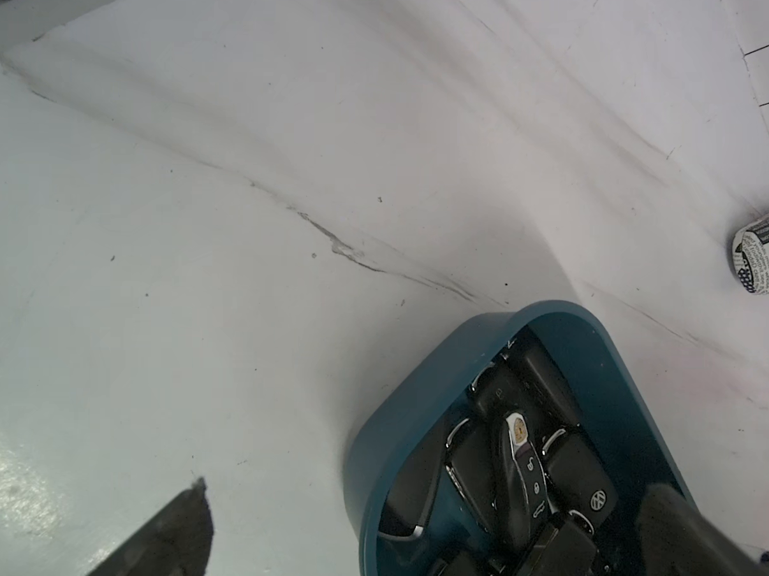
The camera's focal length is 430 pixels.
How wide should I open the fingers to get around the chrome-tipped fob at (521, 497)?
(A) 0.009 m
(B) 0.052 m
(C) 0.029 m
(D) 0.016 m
C
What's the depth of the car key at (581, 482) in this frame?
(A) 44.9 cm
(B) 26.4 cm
B
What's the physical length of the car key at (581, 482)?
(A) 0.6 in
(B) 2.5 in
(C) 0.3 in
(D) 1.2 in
B
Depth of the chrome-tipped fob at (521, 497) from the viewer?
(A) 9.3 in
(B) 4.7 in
A
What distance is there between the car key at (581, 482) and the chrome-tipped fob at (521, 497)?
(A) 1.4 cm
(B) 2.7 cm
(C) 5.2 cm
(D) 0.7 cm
C
